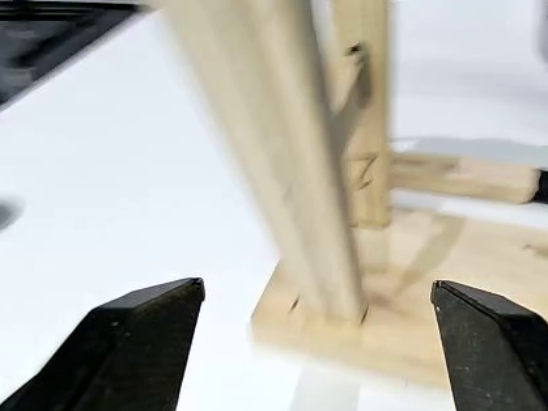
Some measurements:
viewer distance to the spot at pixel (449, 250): 25.6 cm
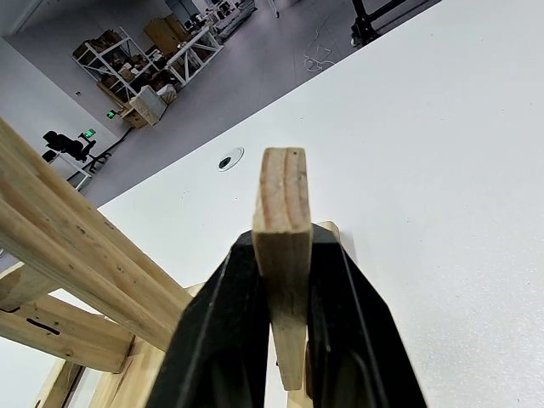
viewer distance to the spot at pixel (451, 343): 14.5 cm
